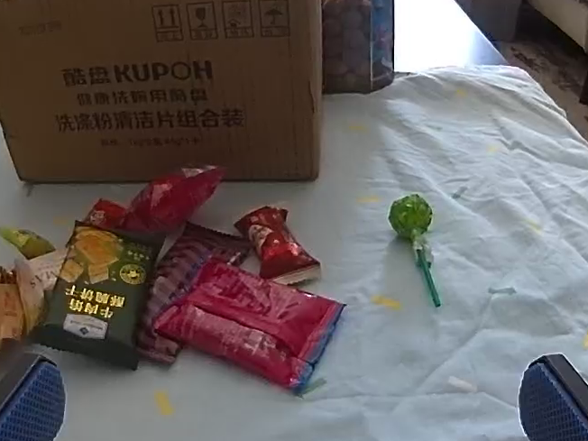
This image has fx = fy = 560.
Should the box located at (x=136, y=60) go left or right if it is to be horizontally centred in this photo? Right
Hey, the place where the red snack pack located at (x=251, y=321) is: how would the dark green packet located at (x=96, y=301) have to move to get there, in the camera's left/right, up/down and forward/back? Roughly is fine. Right by 78 mm, down by 7 mm, back by 3 mm
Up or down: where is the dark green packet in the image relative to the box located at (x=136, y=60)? Down
